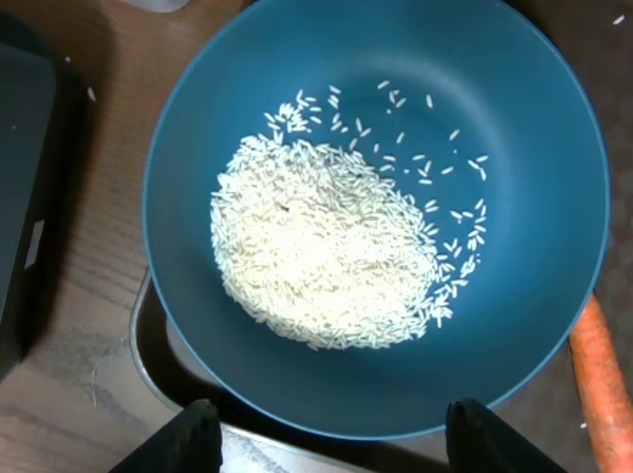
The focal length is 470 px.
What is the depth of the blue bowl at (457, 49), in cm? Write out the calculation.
Real span ≈ 20.1 cm
Edge pixels: (144, 220), (607, 220)
Span in pixels = 607 - 144 = 463 px
Depth = focal length · real span / span in pixels = 470 · 20.1 / 463 = 20.4 cm
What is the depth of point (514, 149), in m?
0.232
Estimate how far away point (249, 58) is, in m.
0.203
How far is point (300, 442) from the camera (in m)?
0.263
